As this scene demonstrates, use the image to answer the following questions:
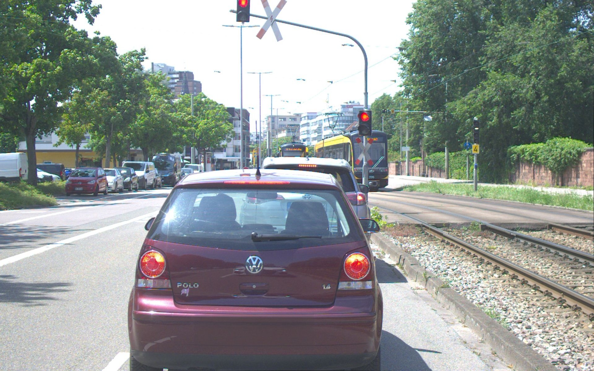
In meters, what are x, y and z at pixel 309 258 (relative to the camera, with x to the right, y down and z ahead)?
(0.08, 0.46, 6.35)

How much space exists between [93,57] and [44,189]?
6739mm

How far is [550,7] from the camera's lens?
74.0m

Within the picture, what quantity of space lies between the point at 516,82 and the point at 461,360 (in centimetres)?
6349

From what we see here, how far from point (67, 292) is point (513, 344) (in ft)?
19.2

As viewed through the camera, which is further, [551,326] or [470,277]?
[470,277]

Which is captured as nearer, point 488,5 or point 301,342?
point 301,342

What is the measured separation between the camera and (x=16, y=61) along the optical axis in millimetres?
43070

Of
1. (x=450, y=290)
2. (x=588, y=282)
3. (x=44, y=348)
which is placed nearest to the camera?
(x=44, y=348)

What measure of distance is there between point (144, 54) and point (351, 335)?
6922 centimetres

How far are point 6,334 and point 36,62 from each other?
135ft

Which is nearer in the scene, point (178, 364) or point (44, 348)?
point (178, 364)

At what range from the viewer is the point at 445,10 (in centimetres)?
7218

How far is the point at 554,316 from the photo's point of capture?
10.9m

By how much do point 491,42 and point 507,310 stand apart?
63.7 metres

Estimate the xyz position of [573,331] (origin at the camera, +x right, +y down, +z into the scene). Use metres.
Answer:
(2.62, 1.41, 9.98)

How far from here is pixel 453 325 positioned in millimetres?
10428

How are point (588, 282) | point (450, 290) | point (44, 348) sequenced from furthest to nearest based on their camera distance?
point (588, 282), point (450, 290), point (44, 348)

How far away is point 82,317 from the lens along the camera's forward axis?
10.4 m

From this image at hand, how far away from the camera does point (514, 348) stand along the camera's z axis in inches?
332

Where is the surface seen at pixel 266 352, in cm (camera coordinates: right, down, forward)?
(-17, 100, 625)

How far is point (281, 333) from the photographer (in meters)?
6.29

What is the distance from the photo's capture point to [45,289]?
12.7 meters
